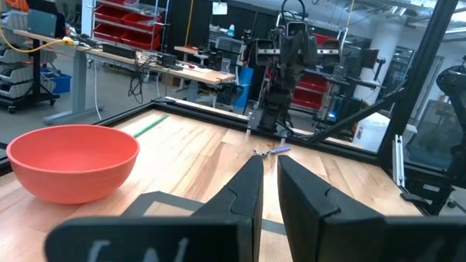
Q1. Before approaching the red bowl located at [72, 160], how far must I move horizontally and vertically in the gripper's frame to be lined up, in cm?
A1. 29.0 cm to the left; 13.2 cm down

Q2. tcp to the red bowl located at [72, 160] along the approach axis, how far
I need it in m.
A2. 0.252 m

